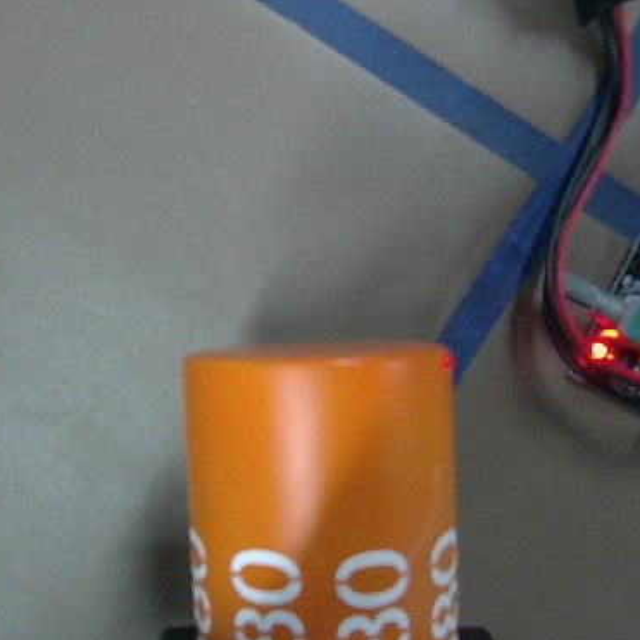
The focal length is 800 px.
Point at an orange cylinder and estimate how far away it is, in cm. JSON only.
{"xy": [321, 444], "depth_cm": 11.9}
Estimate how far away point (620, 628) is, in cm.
19.8
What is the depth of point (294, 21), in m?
0.180
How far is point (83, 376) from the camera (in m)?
0.185
